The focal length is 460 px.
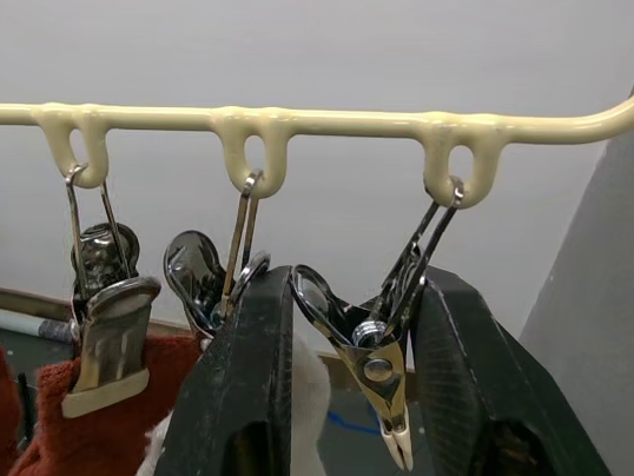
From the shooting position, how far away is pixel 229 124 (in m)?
0.087

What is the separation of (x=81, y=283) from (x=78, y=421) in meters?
0.036

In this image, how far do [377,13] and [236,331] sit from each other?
701mm

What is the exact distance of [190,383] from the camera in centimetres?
6.7

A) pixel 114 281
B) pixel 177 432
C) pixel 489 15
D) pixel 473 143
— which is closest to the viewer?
pixel 177 432

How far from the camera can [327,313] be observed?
0.303 feet

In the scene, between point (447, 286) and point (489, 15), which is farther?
point (489, 15)

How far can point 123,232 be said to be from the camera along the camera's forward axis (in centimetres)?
11.7

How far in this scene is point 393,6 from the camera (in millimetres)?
668

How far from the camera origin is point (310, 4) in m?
0.681

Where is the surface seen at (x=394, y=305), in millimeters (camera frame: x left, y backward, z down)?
(-15, -90, 13)

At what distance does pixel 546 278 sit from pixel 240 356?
3.060 ft

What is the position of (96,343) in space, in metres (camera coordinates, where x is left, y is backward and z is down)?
(0.053, -0.110, 0.025)

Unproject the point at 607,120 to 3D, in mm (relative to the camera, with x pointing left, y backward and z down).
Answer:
(-49, -77, -20)

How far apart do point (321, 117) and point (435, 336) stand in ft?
0.149

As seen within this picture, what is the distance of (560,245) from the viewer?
0.839 metres

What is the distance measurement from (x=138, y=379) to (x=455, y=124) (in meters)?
0.097

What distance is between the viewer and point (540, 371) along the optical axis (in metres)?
0.069

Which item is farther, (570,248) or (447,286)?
(570,248)

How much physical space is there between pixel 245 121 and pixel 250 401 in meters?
0.050

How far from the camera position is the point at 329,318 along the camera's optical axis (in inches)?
3.68

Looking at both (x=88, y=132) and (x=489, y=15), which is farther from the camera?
(x=489, y=15)

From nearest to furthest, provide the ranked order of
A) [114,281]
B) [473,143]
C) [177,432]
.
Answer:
[177,432] → [473,143] → [114,281]
